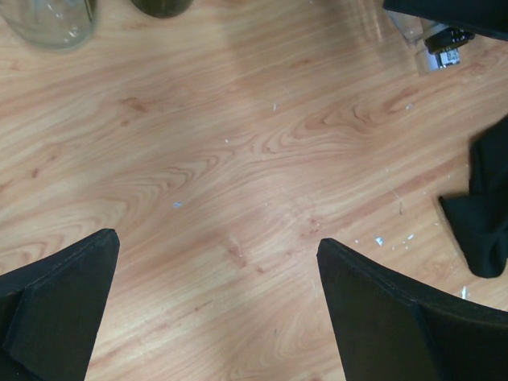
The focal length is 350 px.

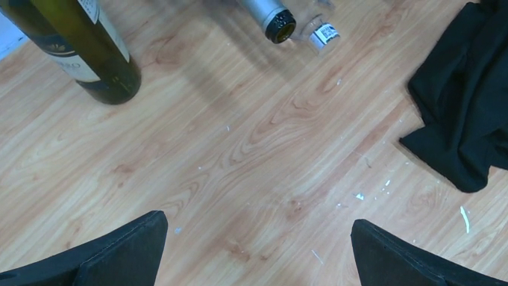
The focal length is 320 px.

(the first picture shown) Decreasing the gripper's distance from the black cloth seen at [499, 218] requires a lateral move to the right.
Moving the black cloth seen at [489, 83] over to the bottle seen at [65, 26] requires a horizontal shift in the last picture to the left.
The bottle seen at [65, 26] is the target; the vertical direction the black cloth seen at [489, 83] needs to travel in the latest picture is up.
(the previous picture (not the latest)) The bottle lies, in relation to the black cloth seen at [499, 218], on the left side of it in the image.
